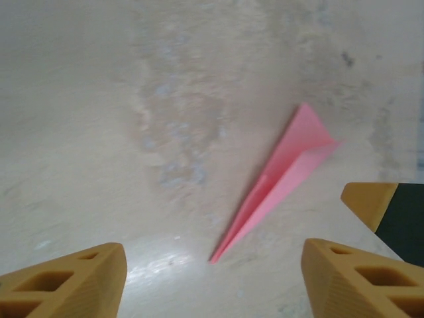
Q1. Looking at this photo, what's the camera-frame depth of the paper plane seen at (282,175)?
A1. about 28 centimeters

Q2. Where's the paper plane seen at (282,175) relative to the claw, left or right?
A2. right

